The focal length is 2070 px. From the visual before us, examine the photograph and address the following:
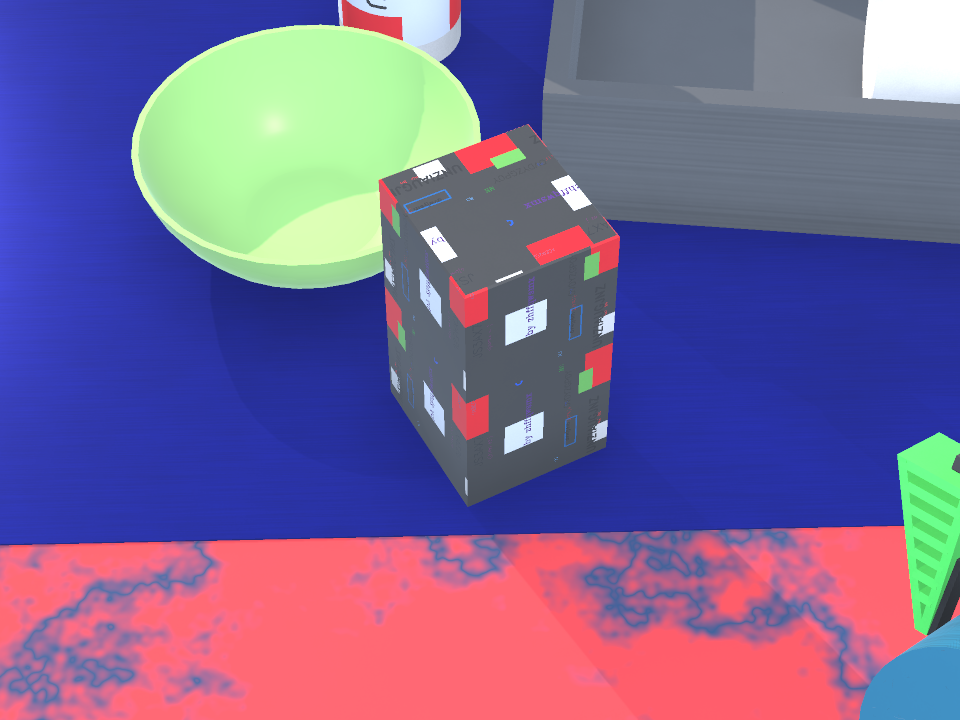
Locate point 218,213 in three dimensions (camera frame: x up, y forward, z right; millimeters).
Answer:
(67, 945, -119)

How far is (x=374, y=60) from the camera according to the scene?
0.963 meters

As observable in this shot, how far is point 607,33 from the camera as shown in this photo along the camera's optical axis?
3.385ft

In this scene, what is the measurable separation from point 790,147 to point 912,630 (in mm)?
225

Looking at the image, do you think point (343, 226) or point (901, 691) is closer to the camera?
point (901, 691)

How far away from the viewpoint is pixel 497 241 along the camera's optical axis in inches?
30.14

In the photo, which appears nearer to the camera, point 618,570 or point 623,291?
point 618,570

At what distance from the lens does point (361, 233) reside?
3.086ft

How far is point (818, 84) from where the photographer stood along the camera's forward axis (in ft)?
3.302

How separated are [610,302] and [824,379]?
0.139 metres

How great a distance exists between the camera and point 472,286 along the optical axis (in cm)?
75.1

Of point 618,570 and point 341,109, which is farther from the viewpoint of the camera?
point 341,109

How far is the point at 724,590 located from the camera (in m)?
0.818

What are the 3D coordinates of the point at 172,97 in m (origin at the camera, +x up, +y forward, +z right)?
(0.119, 0.939, -0.140)

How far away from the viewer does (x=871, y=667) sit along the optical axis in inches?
31.28

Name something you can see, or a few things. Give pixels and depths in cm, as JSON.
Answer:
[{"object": "bowl", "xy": [294, 148], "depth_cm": 97.3}]

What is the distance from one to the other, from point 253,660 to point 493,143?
22.0 centimetres

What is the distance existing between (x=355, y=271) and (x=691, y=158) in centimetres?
16.1
